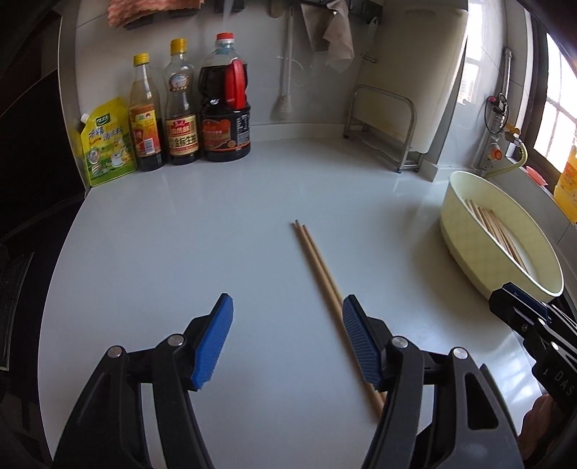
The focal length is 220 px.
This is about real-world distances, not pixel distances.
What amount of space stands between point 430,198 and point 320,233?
27.5cm

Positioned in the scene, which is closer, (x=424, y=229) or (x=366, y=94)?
(x=424, y=229)

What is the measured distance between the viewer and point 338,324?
0.611ft

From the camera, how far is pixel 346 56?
13.07 inches

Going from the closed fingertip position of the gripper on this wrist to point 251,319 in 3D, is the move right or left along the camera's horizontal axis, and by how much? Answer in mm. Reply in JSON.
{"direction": "left", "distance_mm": 31}

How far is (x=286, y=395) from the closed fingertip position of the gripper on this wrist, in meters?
0.08

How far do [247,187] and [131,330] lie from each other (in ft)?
0.85

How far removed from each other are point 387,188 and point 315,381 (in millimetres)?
349

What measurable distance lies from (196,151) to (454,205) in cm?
45.7

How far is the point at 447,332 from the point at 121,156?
0.61m

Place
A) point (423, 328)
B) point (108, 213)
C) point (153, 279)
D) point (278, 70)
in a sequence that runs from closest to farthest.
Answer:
1. point (423, 328)
2. point (153, 279)
3. point (108, 213)
4. point (278, 70)

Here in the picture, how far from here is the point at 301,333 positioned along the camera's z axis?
0.18 m

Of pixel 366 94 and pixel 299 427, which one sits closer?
pixel 299 427

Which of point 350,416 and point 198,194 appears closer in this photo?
point 350,416

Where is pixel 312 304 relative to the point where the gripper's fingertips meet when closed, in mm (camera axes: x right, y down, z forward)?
(24, 24, 69)

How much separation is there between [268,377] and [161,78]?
47.8cm

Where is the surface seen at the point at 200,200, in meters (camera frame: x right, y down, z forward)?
(-0.128, -0.061, 0.305)

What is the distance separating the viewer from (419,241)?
0.902ft

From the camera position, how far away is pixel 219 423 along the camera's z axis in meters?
0.12

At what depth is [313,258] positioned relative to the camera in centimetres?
23.6

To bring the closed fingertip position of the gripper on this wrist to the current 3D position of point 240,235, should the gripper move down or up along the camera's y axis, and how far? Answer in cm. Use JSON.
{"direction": "up", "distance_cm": 4.2}

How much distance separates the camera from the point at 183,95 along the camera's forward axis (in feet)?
1.00

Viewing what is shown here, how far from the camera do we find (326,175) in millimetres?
382

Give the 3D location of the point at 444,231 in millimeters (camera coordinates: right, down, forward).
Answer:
(231, -15, 265)

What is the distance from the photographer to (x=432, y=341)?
6.71 inches

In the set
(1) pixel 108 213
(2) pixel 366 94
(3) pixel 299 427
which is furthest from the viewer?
(2) pixel 366 94

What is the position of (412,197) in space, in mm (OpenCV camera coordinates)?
(235, -84, 362)
